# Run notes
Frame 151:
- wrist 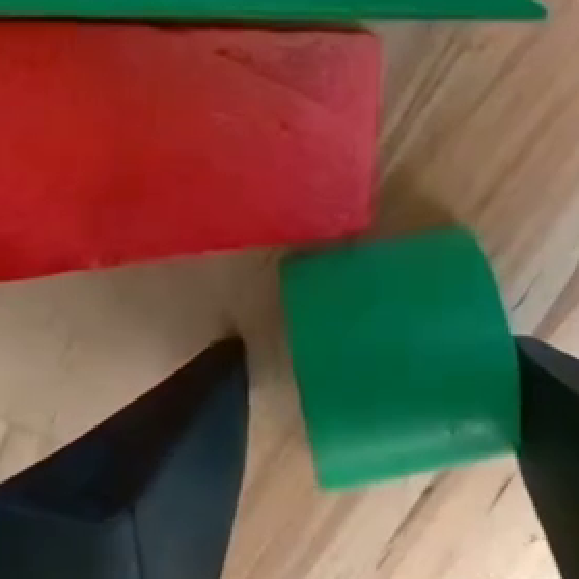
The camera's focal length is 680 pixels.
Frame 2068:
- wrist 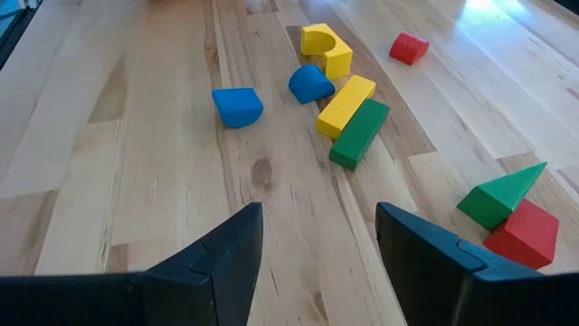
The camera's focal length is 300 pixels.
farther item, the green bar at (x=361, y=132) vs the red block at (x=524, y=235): the green bar
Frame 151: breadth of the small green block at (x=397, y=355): 2.9 centimetres
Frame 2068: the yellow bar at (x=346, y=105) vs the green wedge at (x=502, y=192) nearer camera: the green wedge
